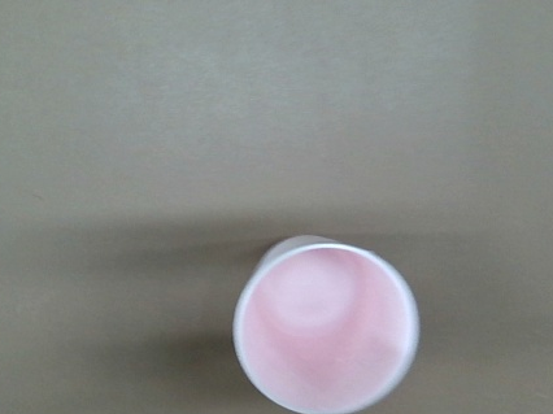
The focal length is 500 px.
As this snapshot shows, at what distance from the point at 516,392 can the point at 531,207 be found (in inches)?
4.49

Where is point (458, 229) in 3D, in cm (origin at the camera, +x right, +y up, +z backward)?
(10.4, -1.3, -29.1)

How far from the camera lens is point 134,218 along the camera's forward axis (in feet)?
0.911

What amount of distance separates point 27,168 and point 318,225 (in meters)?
0.163

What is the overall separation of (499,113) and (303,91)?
10.9cm

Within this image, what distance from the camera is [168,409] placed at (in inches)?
11.45

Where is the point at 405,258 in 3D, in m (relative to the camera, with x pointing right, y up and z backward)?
(0.074, -0.030, -0.291)

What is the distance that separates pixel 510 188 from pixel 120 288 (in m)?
0.229

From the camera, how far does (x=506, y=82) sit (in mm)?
284

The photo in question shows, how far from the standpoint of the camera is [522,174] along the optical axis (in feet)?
0.952

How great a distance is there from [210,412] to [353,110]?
0.194 meters

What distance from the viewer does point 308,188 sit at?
28.3 centimetres

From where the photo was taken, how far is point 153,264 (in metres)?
0.281

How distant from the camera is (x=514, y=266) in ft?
0.971

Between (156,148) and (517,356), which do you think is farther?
(517,356)

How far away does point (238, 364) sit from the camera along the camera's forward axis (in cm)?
29.1

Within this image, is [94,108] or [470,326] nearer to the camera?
[94,108]

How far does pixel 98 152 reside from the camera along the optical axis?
27.2 centimetres

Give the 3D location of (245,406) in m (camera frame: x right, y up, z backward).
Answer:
(-0.018, -0.120, -0.294)

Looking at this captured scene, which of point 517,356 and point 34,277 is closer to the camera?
point 34,277

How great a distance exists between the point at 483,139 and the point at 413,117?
0.042 m
